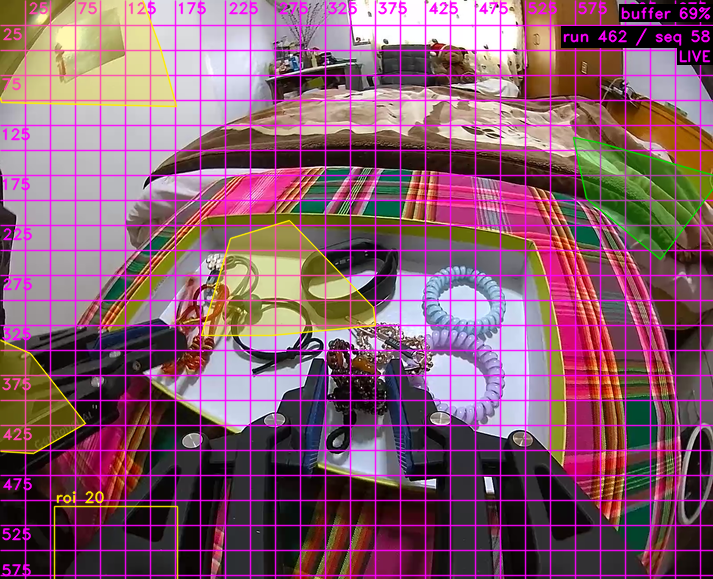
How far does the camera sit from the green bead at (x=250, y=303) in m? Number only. 0.17
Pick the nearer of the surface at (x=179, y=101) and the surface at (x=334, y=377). surface at (x=334, y=377)
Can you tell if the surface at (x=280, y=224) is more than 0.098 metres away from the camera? yes
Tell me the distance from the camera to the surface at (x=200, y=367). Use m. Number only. 0.15
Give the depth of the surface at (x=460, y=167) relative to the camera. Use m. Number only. 0.37
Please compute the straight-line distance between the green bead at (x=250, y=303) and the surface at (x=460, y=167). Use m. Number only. 0.37
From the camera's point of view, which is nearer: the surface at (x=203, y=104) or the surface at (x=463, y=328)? surface at (x=463, y=328)
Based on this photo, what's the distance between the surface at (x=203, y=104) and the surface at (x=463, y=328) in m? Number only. 2.00
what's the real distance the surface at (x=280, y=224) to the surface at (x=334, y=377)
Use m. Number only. 0.14
